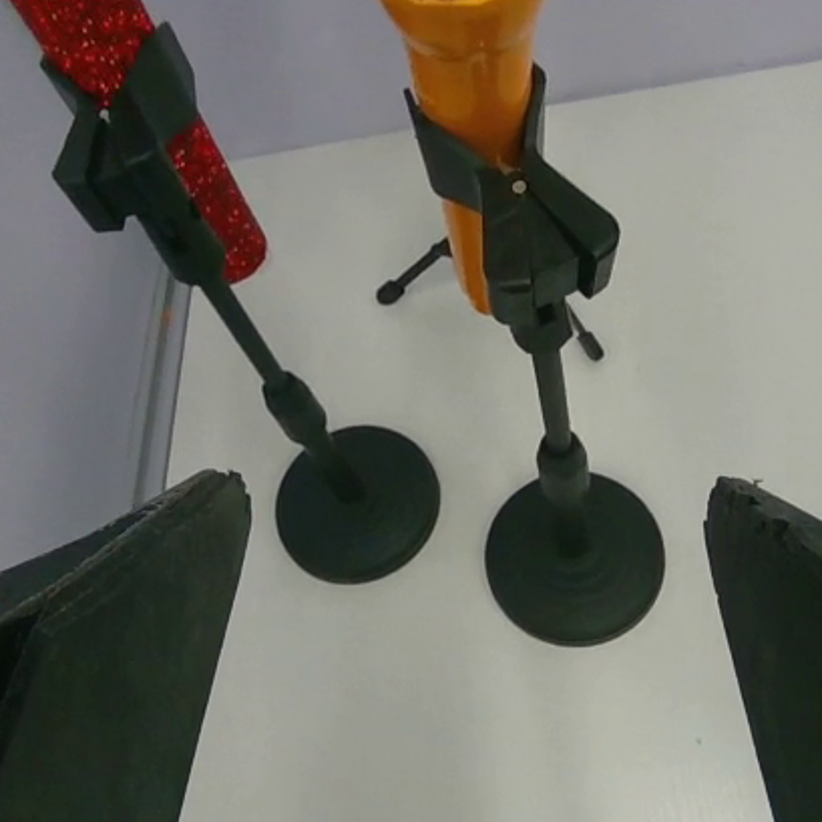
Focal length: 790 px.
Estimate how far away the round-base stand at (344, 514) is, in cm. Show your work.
Real size ≈ 10.7 cm
Opposite edges: (287, 551), (427, 461)
Size in pixels = √((427 − 287)² + (551 − 461)²) = 166 px
Distance = focal length × real size ÷ size in pixels = 790 × 10.7 ÷ 166 = 50.9 cm
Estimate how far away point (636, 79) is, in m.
0.697
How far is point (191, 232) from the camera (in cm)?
29.7
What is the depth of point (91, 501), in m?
0.562
